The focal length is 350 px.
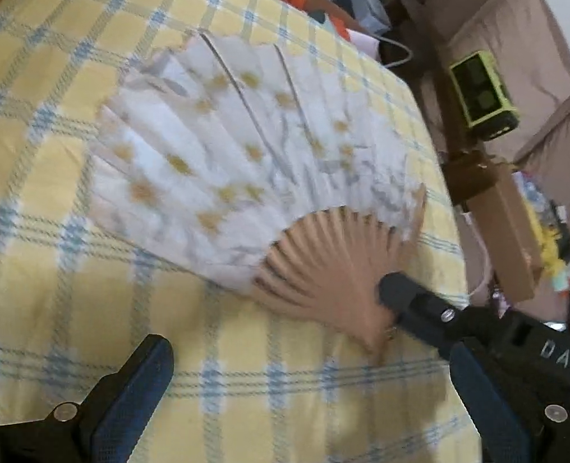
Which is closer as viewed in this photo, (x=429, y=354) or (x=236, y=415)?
(x=236, y=415)

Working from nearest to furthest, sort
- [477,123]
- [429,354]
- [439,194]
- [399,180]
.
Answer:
[429,354], [399,180], [439,194], [477,123]

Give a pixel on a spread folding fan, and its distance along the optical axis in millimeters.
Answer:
(258, 172), 167 millimeters

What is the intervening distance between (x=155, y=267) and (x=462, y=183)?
1.613 feet

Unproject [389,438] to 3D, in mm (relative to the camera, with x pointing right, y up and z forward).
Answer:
(54, -112, 156)

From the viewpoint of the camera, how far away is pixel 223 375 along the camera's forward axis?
12.3 cm

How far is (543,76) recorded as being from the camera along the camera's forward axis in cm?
73.8

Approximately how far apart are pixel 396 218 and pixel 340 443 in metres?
0.144

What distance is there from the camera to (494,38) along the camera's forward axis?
0.645 m

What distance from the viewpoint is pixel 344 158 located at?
0.211 meters

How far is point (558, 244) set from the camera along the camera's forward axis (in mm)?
1029

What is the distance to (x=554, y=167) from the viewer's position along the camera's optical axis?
1056mm

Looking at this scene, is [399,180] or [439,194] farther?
[439,194]

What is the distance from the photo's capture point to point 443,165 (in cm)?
49.2

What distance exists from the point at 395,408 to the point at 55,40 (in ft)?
0.852

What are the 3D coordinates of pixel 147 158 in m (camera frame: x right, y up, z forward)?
(-0.058, 0.031, 0.136)

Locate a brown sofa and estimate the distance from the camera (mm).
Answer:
[499,49], 658 mm

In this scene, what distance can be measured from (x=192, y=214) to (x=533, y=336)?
0.486 ft

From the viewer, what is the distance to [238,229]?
0.494ft
